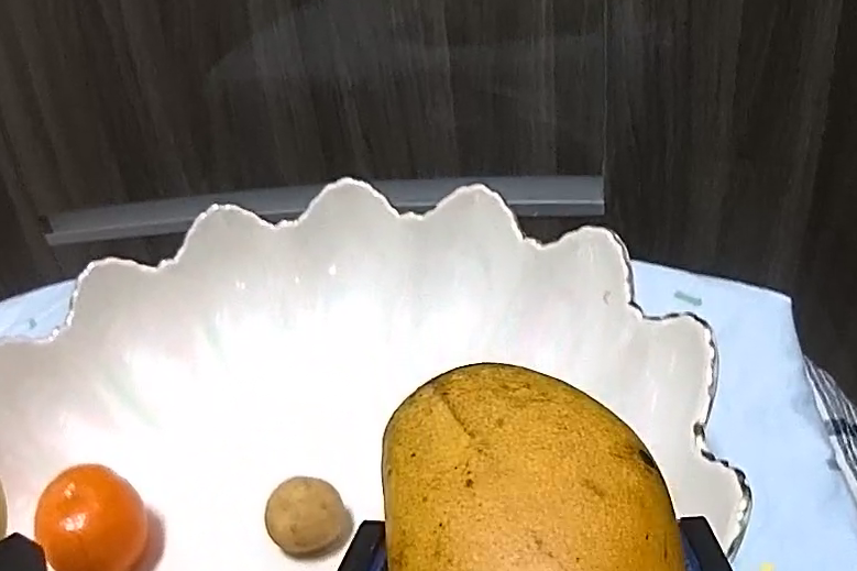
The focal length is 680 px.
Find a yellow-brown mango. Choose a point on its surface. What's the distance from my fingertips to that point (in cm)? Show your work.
Where the fingertips would meet: pixel (536, 544), depth ≈ 12.9 cm
Yellow-brown mango: pixel (534, 557), depth ≈ 9.1 cm
Forward = object depth - fingertip depth = 9.1 - 12.9 = -3.8 cm
Right of the fingertips ≈ -0.1 cm
Down from the fingertips ≈ -0.9 cm
Distance = √(forward² + right² + down²) = √((-3.8)² + (-0.1)² + (-0.9)²) = 3.9 cm
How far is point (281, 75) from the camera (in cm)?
48.9
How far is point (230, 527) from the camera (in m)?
0.235
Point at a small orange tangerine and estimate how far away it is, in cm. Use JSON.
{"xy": [90, 524], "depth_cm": 19.5}
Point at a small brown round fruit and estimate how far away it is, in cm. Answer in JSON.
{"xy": [305, 515], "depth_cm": 21.2}
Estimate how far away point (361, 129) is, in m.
0.522
